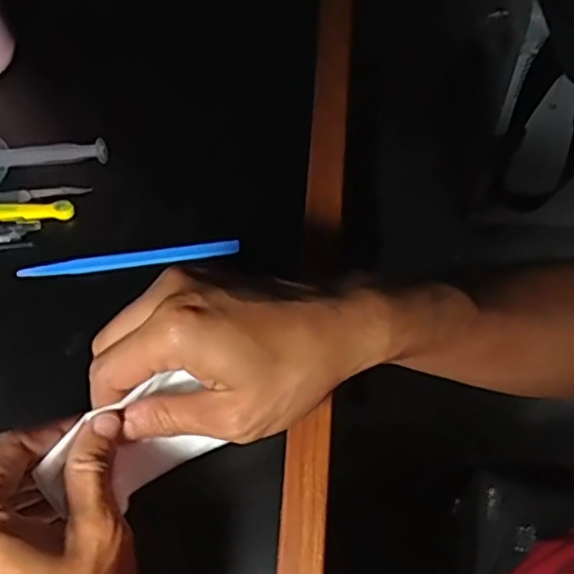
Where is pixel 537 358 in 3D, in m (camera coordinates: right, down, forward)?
(0.145, 0.044, 0.355)

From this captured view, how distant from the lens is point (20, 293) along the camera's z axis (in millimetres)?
416

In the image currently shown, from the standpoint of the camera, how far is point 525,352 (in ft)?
1.15

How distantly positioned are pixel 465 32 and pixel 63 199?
0.76 m

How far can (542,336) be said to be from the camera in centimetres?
34.7

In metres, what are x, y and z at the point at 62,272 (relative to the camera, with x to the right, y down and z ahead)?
(-0.142, -0.005, 0.416)

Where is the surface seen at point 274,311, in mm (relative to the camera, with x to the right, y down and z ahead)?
(-5, 14, 281)

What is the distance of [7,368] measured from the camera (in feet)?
1.31

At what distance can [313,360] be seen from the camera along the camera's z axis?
0.927 feet

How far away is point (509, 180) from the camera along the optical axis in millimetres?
1106

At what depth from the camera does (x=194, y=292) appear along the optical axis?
0.914 ft

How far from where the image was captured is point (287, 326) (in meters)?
0.28

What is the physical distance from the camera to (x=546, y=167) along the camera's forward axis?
1068 mm
